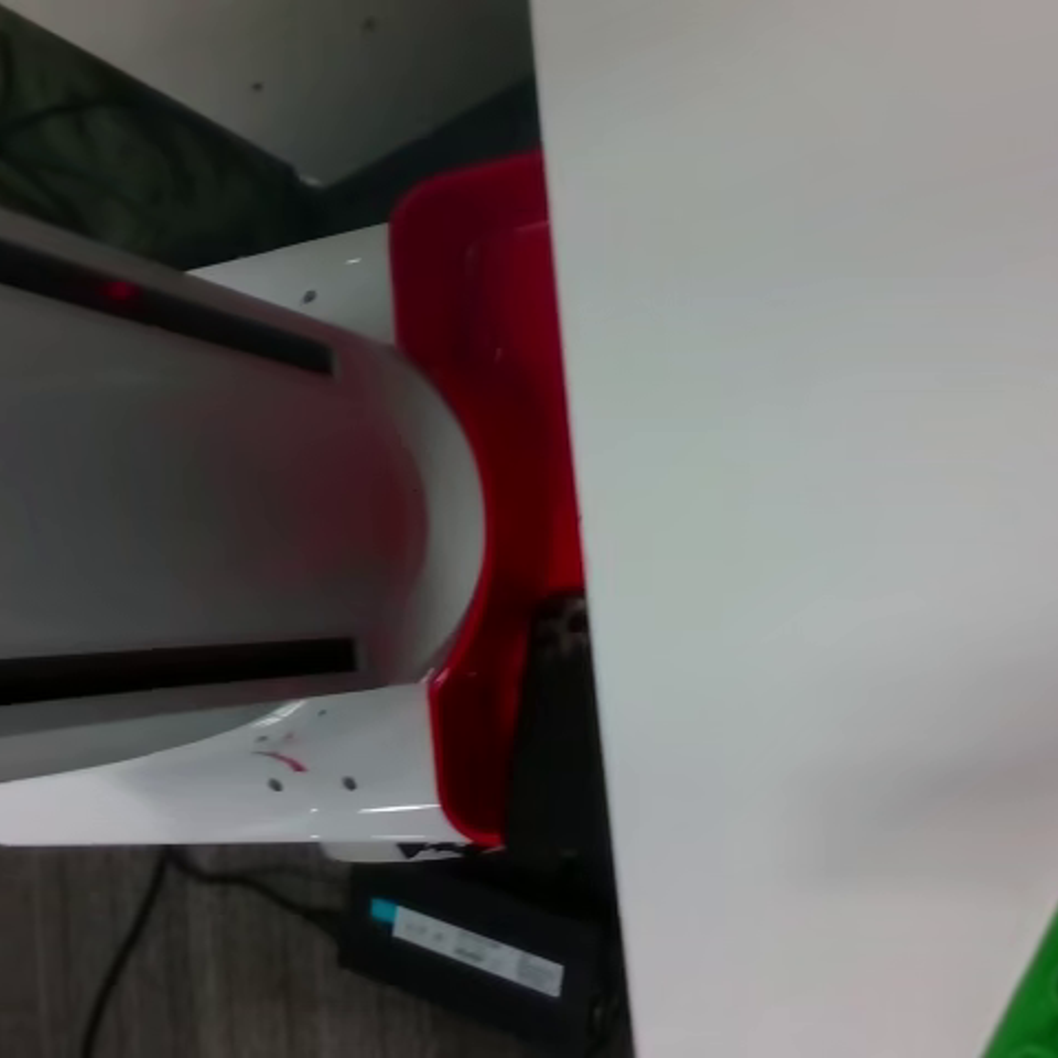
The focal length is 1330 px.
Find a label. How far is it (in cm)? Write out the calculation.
Location: (422, 931)
Endpoints: (393, 920), (561, 982)
Size in the image = √((561 - 393)² + (982 - 920)²) = 179 px
Real size ≈ 14.4 cm
Distance from the camera = focal length × real size / size in the image = 1330 × 14.4 / 179 = 107.0 cm
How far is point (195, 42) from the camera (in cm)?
87.0
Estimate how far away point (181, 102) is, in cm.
93.7
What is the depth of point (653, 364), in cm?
24.8
